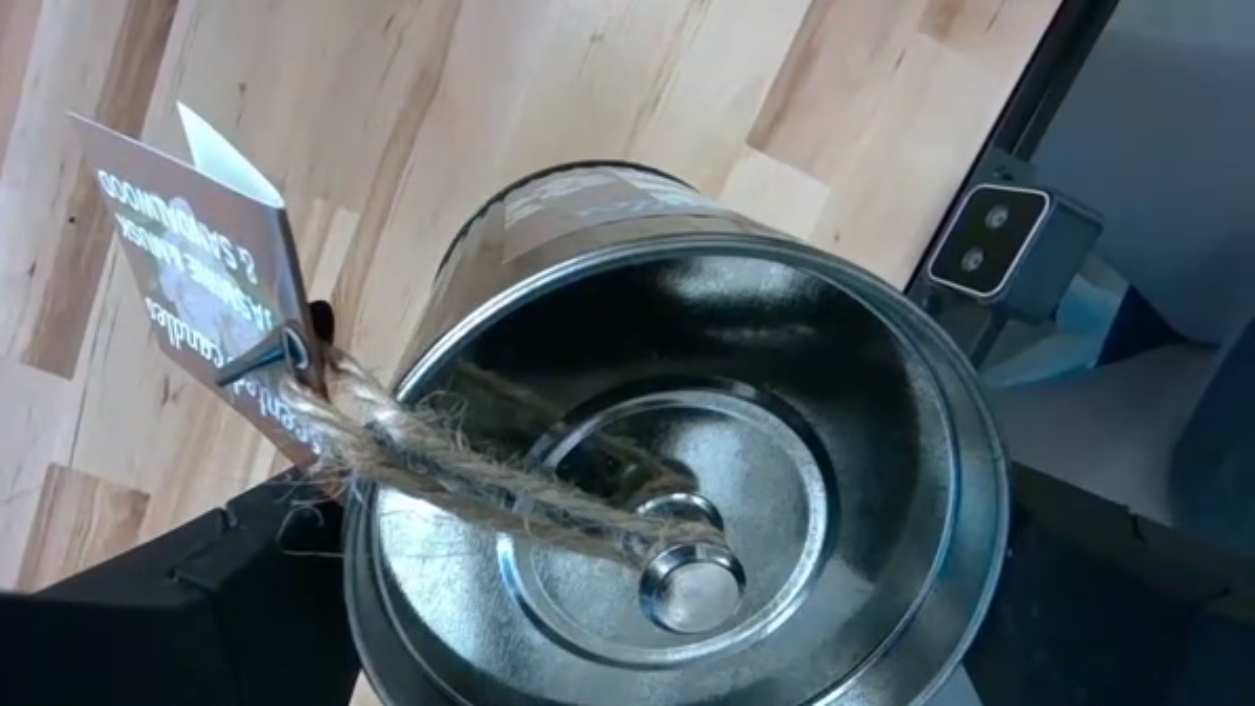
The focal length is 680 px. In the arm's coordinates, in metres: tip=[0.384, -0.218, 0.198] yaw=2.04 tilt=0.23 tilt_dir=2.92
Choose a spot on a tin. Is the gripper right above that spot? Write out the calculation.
Tin: at (705, 343)
Going straight down, the gripper lands at: (649, 465)
Offset right in the picture ≈ -0.001 m
Offset up in the picture ≈ 0.025 m
Picture right, in the arm's axes = (cos(yaw), sin(yaw)) = (cos(2.04), sin(2.04)) = (-0.452, 0.892)
Picture up, in the arm's axes = (-sin(yaw), cos(yaw)) = (-0.892, -0.452)
Move = offset right × picture right + offset up × picture up = -0.001 × (-0.452, 0.892) + 0.025 × (-0.892, -0.452) = (-0.022, -0.012) m
New position = tip + move = (0.384, -0.218) + (-0.022, -0.012) = (0.362, -0.230) m
Length of the move = √((-0.022)² + (-0.012)²) = 0.025 m
Lined up (within 0.02 m)? 0.025 ≥ 0.02, so no
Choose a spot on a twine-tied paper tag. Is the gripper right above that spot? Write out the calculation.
Twine-tied paper tag: at (200, 217)
Going straight down, the gripper lands at: (649, 465)
Offset right in the picture ≈ -0.055 m
Offset up in the picture ≈ 0.040 m
Picture right, in the arm's axes = (cos(yaw), sin(yaw)) = (cos(2.04), sin(2.04)) = (-0.452, 0.892)
Picture up, in the arm's axes = (-sin(yaw), cos(yaw)) = (-0.892, -0.452)
Move = offset right × picture right + offset up × picture up = -0.055 × (-0.452, 0.892) + 0.040 × (-0.892, -0.452) = (-0.011, -0.067) m
New position = tip + move = (0.384, -0.218) + (-0.011, -0.067) = (0.373, -0.285) m
Length of the move = √((-0.011)² + (-0.067)²) = 0.068 m
Lined up (within 0.02 m)? 0.068 ≥ 0.02, so no
